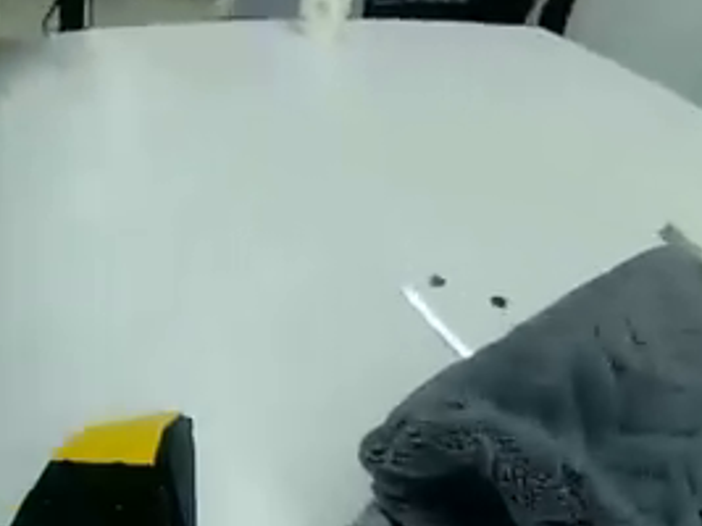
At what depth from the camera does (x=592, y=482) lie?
0.117 meters

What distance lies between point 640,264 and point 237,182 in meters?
0.237

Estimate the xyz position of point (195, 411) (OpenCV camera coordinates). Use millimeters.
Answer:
(-62, 59, 208)

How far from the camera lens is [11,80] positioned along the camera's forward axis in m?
0.414

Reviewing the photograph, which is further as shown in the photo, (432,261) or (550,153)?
(550,153)

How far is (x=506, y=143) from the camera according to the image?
0.445 metres

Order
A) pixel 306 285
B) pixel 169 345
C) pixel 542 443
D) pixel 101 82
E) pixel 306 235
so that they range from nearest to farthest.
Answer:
pixel 542 443
pixel 169 345
pixel 306 285
pixel 306 235
pixel 101 82

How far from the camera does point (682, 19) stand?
6.399ft

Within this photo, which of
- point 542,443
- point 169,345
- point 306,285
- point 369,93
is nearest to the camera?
point 542,443

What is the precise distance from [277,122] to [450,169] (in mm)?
138

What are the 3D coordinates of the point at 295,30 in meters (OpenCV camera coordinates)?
(-0.073, -0.269, 0.617)

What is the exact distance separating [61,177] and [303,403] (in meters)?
0.216

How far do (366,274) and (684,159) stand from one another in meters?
0.391

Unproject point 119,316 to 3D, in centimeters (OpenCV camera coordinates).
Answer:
(-10.6, 2.7, 23.9)

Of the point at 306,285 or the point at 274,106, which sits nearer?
the point at 306,285

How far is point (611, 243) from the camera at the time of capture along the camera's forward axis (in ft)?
1.116

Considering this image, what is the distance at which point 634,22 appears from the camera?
2.123 meters

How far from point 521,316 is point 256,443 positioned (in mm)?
148

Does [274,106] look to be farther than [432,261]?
Yes

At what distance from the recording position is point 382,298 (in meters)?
0.275

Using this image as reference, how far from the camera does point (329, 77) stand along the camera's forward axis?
50.8cm

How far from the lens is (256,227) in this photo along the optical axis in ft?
1.007

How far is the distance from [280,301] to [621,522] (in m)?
0.185
